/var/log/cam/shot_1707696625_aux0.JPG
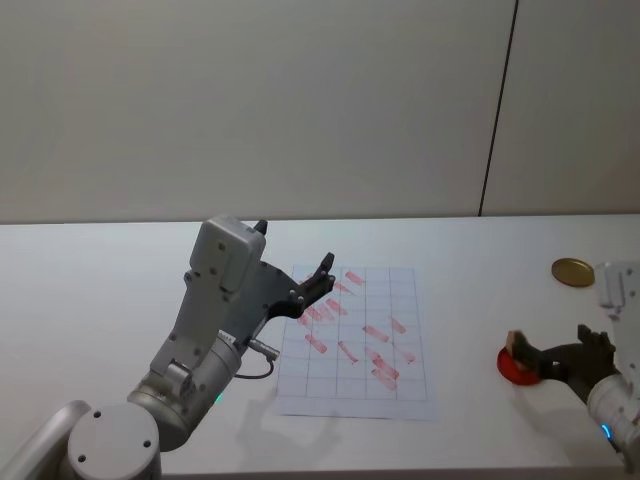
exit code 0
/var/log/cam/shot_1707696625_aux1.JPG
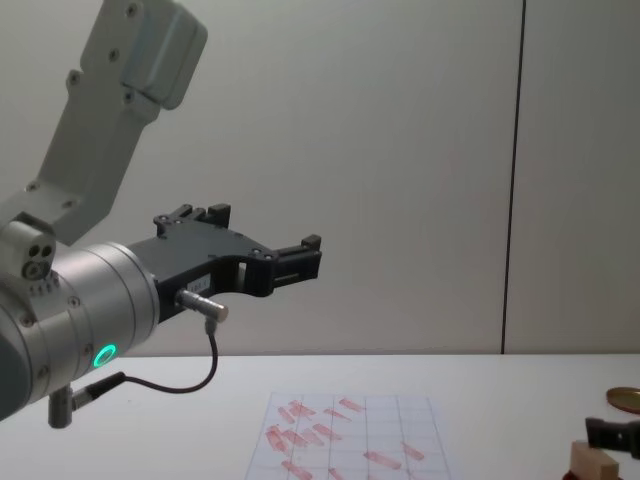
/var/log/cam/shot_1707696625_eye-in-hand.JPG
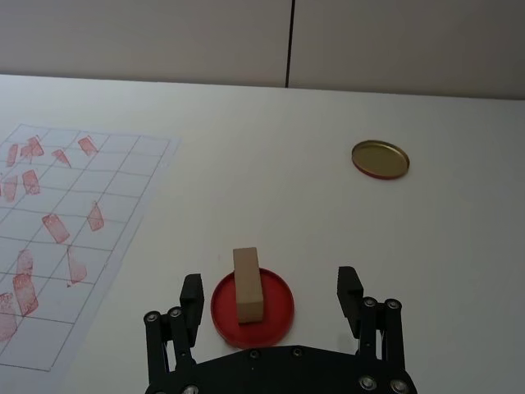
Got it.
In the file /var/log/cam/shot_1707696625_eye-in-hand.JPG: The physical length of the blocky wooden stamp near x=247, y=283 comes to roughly 5.4cm.
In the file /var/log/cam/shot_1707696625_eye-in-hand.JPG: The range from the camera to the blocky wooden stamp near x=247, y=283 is 22.7cm.
